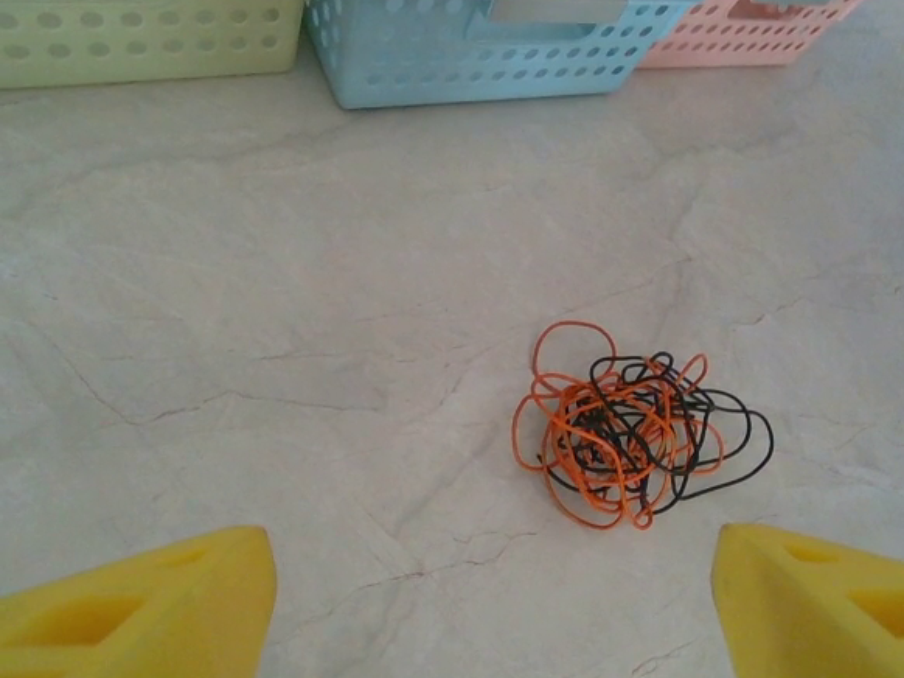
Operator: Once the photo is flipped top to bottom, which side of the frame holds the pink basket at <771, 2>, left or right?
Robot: right
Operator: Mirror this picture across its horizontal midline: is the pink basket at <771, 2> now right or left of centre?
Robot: right
